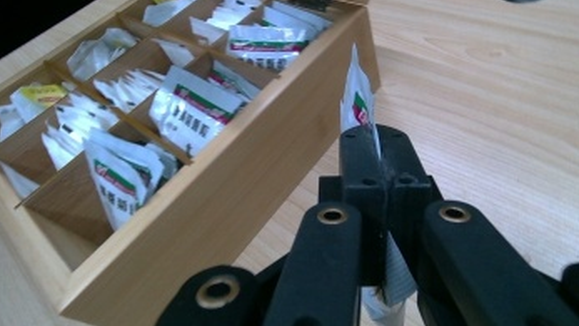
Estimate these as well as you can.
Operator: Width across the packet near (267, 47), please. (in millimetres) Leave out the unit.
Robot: 28
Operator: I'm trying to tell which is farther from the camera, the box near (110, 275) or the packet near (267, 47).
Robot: packet
